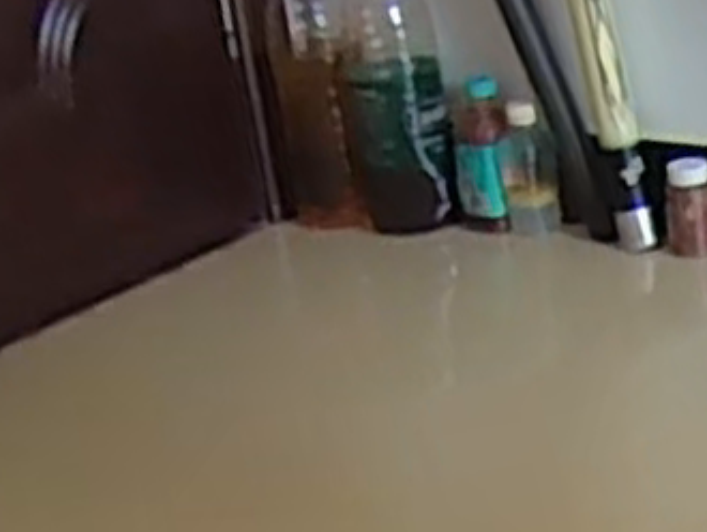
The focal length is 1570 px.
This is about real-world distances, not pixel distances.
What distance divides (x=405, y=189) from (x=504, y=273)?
0.466 ft

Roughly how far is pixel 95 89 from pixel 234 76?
16.1cm

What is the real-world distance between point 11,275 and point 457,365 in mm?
440

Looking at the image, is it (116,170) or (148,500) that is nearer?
(148,500)

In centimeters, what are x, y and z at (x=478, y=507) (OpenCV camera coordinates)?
(11.8, 22.8, 147.6)

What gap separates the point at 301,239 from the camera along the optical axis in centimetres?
168.5

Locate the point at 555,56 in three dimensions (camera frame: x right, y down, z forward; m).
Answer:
(0.204, -0.210, 1.564)

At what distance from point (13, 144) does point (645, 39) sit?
606 mm

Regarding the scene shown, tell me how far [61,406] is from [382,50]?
1.581 ft

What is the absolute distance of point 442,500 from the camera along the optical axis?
1.474m

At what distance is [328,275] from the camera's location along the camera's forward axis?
165.2cm

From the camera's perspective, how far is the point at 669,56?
1.378 m

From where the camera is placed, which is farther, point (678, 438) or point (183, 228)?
point (183, 228)

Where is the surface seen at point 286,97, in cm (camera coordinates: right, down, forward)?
(-7.1, -17.8, 166.9)

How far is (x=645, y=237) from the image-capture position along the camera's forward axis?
1472mm

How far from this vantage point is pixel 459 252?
1609 mm

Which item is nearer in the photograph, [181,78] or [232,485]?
[232,485]

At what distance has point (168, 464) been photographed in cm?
148.0

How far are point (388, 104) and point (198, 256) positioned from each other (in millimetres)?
256

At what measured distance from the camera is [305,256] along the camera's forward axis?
5.511 ft

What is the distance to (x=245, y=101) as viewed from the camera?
5.537 ft
